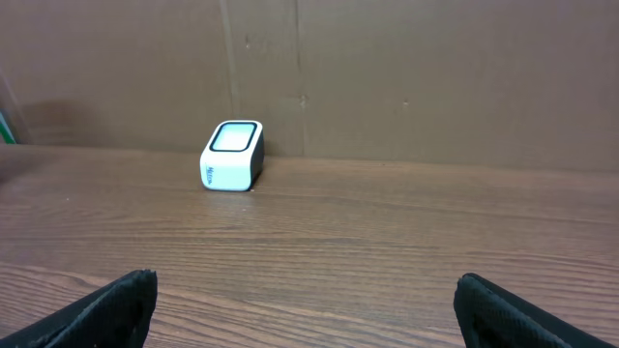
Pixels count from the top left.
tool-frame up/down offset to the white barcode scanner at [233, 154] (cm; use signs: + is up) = -11.5
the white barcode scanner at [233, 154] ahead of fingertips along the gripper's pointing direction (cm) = 40.9
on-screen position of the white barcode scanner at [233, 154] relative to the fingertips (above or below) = above
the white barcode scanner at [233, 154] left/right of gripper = left
